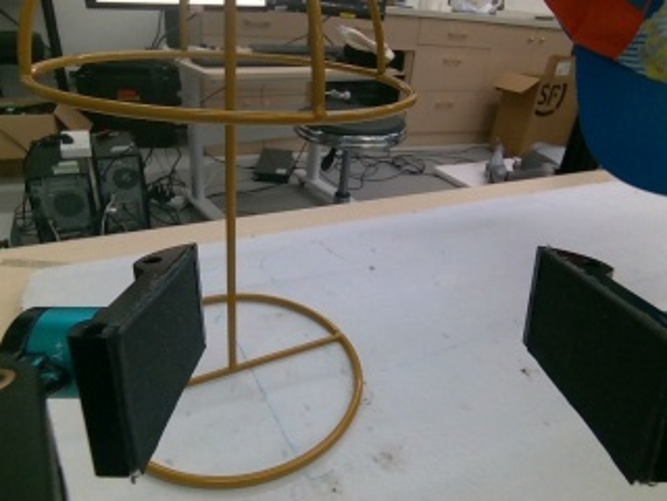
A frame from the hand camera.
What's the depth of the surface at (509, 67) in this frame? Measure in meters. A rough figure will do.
3.04 m
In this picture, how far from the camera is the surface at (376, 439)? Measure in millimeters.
248 mm
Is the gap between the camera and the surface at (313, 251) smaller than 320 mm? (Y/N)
N
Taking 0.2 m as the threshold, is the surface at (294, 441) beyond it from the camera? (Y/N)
Y
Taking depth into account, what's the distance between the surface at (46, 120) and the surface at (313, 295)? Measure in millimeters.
2227 mm
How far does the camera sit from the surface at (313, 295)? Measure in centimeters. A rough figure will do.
36 cm
